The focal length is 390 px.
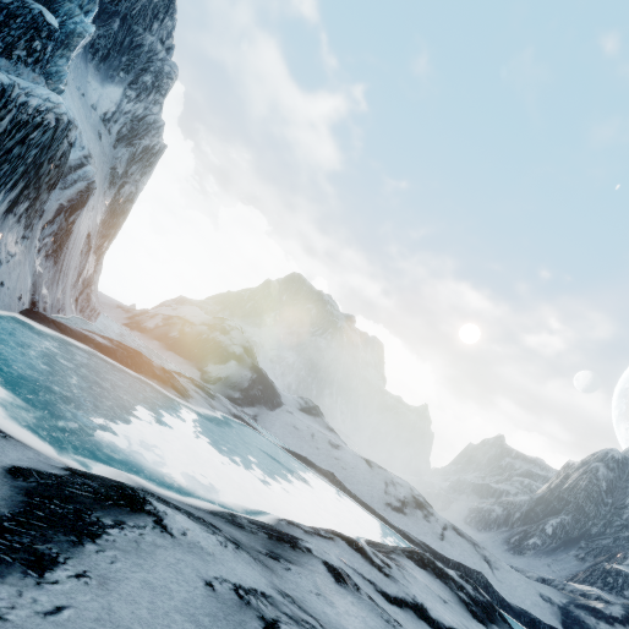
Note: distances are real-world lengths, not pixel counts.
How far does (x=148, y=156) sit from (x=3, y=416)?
23.4 meters

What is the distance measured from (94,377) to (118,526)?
10.8 metres

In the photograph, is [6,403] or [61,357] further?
[61,357]

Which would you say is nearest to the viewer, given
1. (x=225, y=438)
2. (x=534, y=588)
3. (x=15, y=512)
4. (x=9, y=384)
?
(x=15, y=512)

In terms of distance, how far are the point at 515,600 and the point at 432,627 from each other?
2295 cm

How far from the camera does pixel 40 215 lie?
44.9 feet

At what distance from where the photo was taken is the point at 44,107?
11766mm

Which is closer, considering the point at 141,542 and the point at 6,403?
the point at 141,542

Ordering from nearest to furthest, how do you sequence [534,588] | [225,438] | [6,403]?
[6,403] < [225,438] < [534,588]

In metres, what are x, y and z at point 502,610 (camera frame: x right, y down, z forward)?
(9.91, 15.59, 19.67)

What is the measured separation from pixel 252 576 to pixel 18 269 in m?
13.4

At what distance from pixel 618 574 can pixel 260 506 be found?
3987 cm

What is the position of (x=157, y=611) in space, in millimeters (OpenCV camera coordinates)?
(-1100, 2092, 2722)

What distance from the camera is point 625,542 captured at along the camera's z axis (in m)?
40.6

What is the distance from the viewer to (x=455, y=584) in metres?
13.0

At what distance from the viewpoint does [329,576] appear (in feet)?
20.1

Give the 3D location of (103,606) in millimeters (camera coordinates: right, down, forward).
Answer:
(-1351, 1881, 2503)

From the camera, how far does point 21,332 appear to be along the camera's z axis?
12.1 metres

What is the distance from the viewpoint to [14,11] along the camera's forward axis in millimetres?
12001

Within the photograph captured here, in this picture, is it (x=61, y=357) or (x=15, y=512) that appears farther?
(x=61, y=357)

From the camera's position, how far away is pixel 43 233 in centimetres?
1459

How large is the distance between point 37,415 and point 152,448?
326 cm

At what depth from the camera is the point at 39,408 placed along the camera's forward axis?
7.64 metres
